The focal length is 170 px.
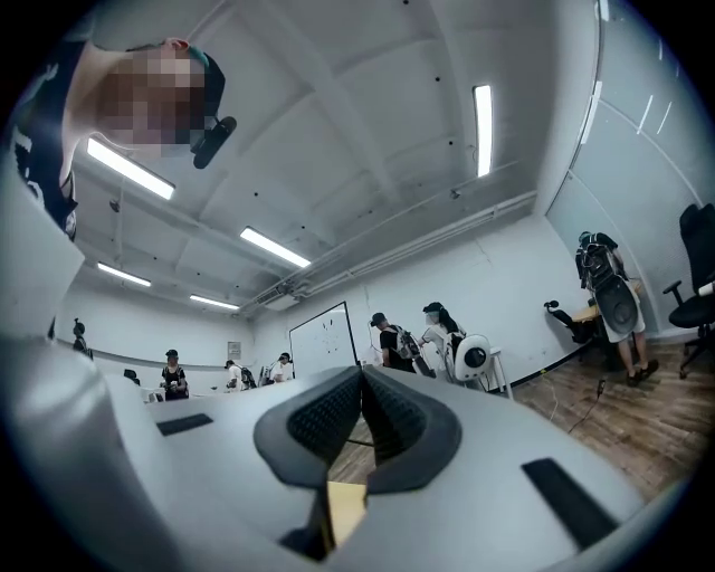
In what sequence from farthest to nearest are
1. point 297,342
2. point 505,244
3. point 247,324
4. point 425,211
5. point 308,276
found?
point 247,324 → point 308,276 → point 425,211 → point 505,244 → point 297,342

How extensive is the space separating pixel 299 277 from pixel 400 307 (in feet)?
7.94

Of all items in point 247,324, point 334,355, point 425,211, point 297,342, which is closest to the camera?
point 334,355

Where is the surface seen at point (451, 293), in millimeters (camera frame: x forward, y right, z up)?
(2868, 1638, -154)

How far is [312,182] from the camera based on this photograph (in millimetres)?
2495

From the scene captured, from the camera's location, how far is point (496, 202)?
8.622 feet

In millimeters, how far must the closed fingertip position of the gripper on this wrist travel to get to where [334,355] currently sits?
1644

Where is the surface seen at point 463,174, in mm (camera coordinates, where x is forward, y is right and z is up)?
(2798, 2066, 2248)

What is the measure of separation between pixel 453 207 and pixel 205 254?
210.86 inches

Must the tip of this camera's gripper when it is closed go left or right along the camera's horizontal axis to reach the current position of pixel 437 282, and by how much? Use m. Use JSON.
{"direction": "right", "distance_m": 1.438}

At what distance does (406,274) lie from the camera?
3.40 metres

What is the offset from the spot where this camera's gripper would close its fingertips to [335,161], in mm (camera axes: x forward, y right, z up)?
(2179, -399, 1979)

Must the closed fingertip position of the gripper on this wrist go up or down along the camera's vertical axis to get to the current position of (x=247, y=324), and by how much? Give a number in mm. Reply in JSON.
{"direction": "down", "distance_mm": 1358}

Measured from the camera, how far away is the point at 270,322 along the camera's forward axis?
5059 mm

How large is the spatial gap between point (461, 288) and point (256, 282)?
4.83 metres

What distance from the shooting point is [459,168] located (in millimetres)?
2650

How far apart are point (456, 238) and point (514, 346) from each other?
2.25 meters

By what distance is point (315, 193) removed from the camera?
106.15 inches

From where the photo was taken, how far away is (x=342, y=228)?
359.5 cm

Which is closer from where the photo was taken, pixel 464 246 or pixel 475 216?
pixel 475 216

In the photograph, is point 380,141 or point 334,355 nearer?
point 334,355

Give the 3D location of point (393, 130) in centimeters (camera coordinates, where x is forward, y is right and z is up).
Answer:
(197.0, 47.4, 229.3)

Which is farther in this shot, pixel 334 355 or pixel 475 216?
pixel 475 216

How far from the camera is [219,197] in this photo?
212.5 cm

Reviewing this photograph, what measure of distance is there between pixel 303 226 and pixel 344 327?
251.3 cm

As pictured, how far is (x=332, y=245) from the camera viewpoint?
12.296 ft

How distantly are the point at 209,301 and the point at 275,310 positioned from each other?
1.80 m
